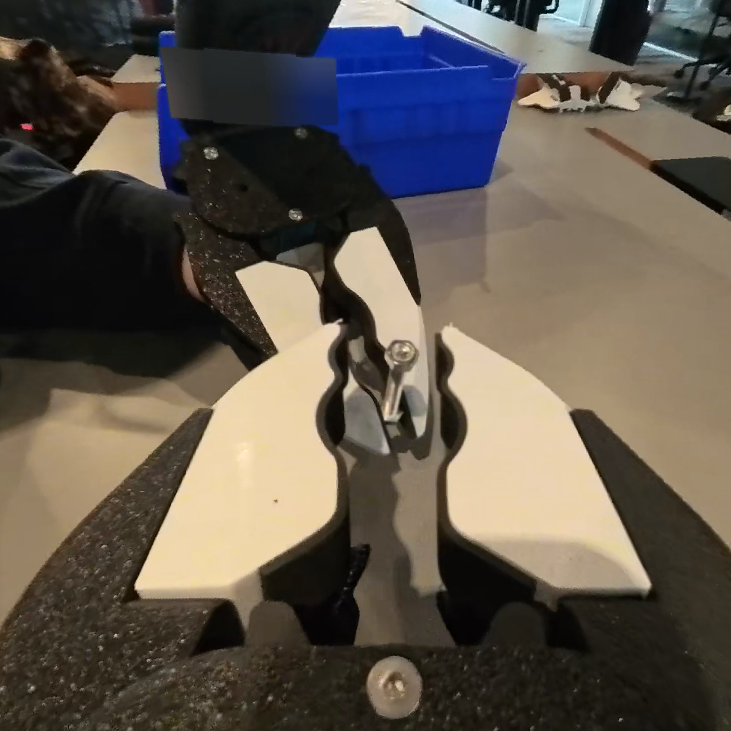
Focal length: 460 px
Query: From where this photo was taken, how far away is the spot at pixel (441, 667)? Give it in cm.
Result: The depth is 4.9 cm.
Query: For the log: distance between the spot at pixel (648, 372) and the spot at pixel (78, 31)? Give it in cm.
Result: 151.7 cm
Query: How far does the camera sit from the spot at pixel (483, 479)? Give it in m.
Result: Roughly 0.077 m.
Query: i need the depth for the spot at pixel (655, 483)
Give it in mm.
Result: Roughly 74 mm from the viewpoint.
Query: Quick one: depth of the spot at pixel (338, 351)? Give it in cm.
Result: It's about 11.5 cm away.
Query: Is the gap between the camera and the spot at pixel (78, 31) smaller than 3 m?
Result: Yes
